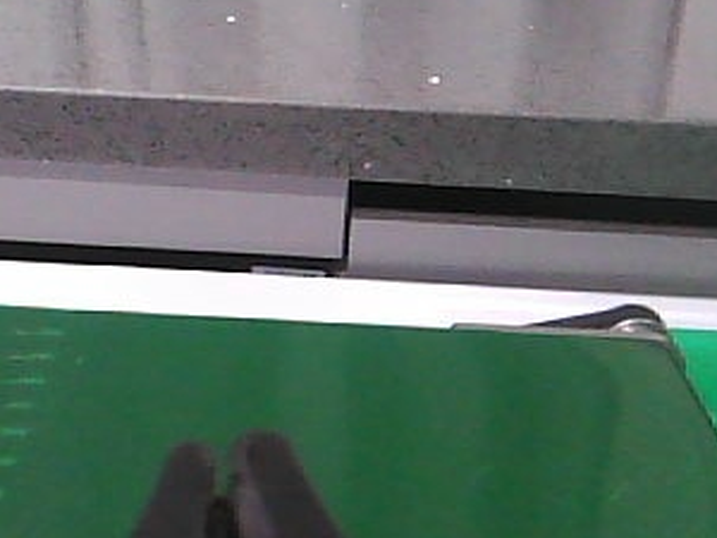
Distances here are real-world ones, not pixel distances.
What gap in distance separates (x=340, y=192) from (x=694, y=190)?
169 mm

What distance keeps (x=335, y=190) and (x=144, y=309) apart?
11.4cm

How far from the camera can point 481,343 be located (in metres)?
0.414

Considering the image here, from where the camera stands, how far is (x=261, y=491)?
10.0 cm

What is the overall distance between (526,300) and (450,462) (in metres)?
0.266

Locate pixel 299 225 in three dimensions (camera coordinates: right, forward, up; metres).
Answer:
(-0.030, 0.605, 0.022)

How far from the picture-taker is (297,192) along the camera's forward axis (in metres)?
0.595

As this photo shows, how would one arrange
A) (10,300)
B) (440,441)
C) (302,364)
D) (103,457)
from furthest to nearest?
(10,300) → (302,364) → (440,441) → (103,457)

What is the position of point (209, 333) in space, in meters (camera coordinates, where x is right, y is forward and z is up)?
(-0.051, 0.405, -0.022)

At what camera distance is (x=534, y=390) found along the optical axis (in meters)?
0.389

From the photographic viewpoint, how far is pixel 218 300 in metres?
0.576

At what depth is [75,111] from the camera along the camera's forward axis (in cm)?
56.0

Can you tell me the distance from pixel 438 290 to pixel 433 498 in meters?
0.281

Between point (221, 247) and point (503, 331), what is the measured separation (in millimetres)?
224

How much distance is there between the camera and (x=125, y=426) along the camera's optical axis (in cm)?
35.1

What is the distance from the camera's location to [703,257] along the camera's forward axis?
2.040 feet

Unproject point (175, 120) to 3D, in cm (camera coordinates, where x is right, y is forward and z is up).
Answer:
(-8.9, 56.5, 7.2)

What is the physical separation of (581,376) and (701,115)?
23.4cm

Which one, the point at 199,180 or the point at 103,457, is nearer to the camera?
the point at 103,457

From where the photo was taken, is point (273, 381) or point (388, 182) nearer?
point (273, 381)

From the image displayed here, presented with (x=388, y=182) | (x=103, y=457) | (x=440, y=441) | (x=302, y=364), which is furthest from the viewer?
(x=388, y=182)

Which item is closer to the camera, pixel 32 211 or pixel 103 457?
pixel 103 457

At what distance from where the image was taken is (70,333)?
397 millimetres
